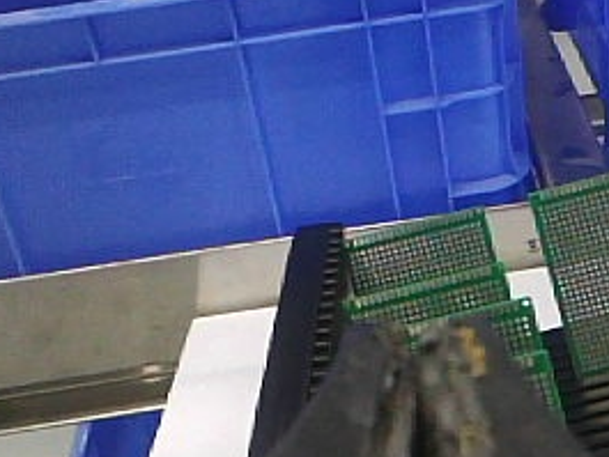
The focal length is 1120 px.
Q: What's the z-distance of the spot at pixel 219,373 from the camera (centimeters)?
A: 55.9 cm or so.
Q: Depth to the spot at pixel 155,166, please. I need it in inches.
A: The depth is 23.3 in.
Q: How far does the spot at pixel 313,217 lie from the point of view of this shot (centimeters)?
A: Its depth is about 60.7 cm.
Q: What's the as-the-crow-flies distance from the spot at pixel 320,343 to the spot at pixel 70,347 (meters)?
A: Roughly 0.297 m.
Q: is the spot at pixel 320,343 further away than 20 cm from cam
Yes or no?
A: yes
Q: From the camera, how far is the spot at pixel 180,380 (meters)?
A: Looks like 0.559 m.
